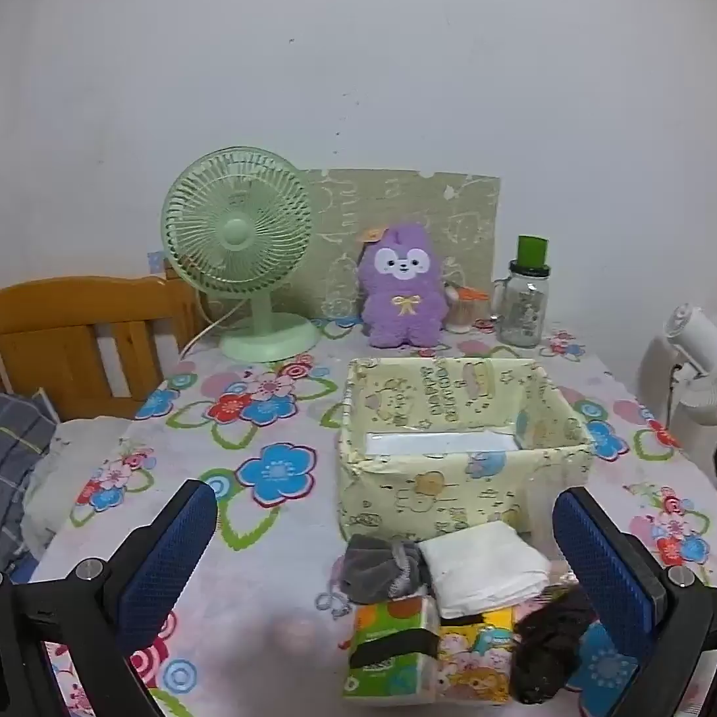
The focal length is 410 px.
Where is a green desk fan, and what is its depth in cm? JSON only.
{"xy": [238, 215], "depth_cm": 46.7}
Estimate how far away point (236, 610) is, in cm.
24.9
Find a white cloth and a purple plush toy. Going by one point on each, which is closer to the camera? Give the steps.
White cloth: pixel (482, 569), depth ≈ 23.7 cm
Purple plush toy: pixel (398, 271), depth ≈ 64.6 cm
Comparison: 23.7 < 64.6
Closer to the camera: white cloth
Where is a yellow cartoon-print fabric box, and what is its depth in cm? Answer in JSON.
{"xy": [417, 498], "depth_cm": 28.3}
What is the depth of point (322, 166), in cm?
65.3
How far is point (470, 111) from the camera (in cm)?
61.5
